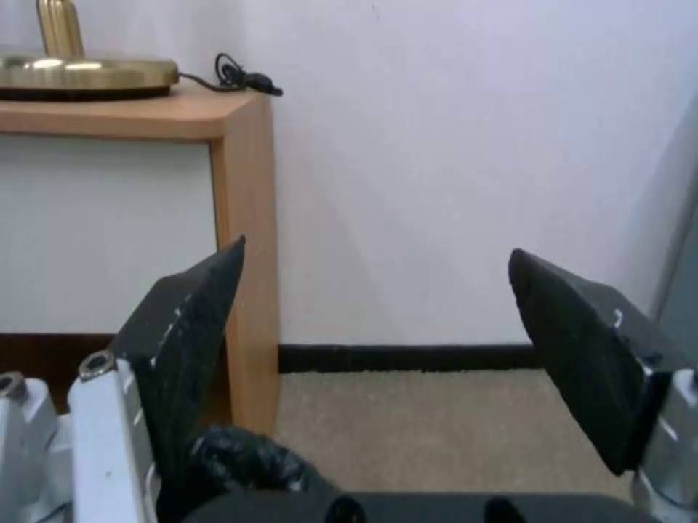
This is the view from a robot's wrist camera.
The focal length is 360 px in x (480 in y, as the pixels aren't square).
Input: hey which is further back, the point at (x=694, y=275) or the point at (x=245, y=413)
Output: The point at (x=694, y=275).
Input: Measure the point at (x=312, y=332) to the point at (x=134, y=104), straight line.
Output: About 48 centimetres.
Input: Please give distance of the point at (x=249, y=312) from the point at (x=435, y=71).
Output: About 43 centimetres.
